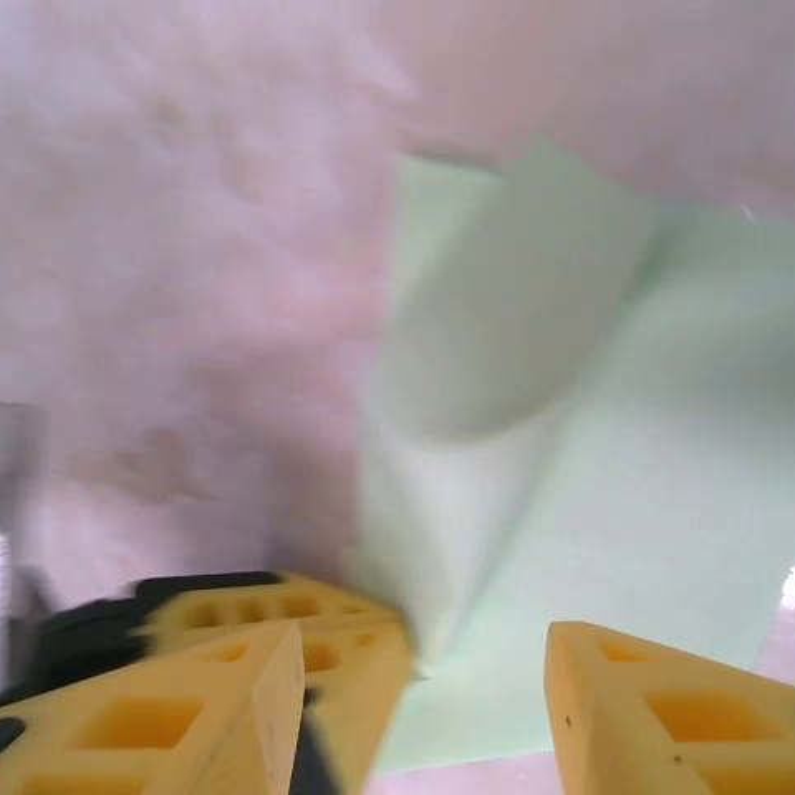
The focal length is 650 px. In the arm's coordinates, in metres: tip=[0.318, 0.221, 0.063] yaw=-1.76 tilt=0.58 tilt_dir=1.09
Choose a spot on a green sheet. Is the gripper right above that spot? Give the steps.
Green sheet: at (663, 522)
Spot straight below the gripper: (566, 502)
Gap right in the image ≈ 0.019 m
Gap up in the image ≈ 0.001 m
Image right, in the arm's axes = (cos(yaw), sin(yaw)) = (cos(-1.76), sin(-1.76)) = (-0.188, -0.982)
Image up, in the arm's axes = (-sin(yaw), cos(yaw)) = (0.982, -0.188)
Move = gap right × image right + gap up × image up = 0.019 × (-0.188, -0.982) + 0.001 × (0.982, -0.188) = (-0.003, -0.019) m
Goal = tip + move = (0.318, 0.221) + (-0.003, -0.019) = (0.315, 0.202) m
Distance to move = √((-0.003)² + (-0.019)²) = 0.019 m
Lined up (within 0.02 m)? 0.019 < 0.02, so yes
